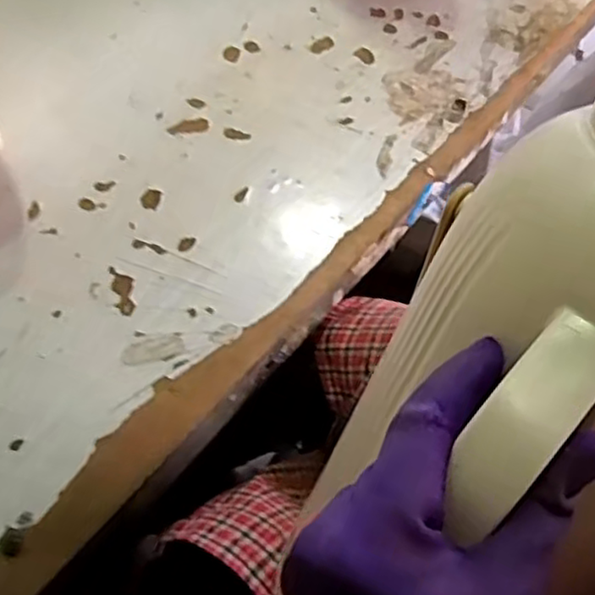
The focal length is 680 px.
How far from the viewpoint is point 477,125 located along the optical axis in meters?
0.564

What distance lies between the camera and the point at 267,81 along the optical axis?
1.989ft

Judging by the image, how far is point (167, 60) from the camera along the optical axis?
2.054 feet

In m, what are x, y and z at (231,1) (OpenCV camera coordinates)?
(-0.063, -0.289, 0.656)

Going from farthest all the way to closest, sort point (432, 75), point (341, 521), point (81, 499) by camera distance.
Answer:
point (432, 75) > point (81, 499) > point (341, 521)

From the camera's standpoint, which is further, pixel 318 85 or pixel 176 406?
pixel 318 85

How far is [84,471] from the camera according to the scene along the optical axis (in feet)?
1.508

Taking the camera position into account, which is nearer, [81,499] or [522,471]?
[522,471]

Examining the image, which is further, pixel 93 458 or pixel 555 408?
pixel 93 458

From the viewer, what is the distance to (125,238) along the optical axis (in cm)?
53.7

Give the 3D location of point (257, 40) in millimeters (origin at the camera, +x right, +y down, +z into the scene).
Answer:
(-36, -241, 629)

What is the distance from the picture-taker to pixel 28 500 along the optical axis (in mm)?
451

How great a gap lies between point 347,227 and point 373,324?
78mm

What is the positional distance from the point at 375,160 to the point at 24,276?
28.9 centimetres

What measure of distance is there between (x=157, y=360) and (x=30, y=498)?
0.385ft

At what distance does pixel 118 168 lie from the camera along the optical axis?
570 mm

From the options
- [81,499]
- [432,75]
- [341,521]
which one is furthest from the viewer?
[432,75]

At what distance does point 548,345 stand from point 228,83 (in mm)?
469

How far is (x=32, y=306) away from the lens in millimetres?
514

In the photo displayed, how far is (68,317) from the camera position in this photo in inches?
20.00

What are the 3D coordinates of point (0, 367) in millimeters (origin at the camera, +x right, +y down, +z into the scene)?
(-208, 49, 492)

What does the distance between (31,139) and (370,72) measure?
11.75 inches

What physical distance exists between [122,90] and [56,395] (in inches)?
11.22
